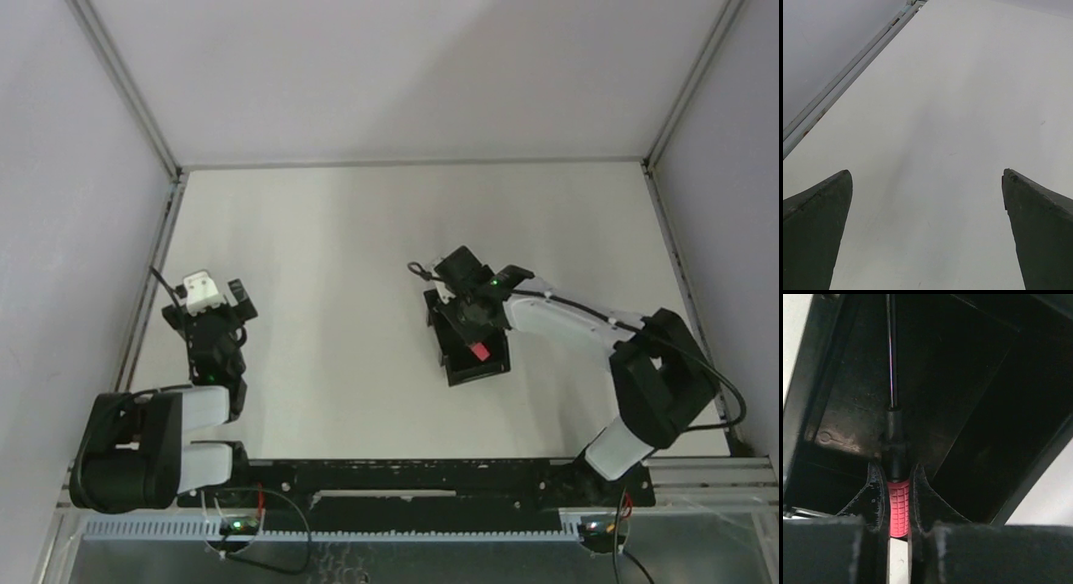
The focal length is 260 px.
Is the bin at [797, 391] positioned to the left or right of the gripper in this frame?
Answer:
left
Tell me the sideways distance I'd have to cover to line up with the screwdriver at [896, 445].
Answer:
left: 0.002 m
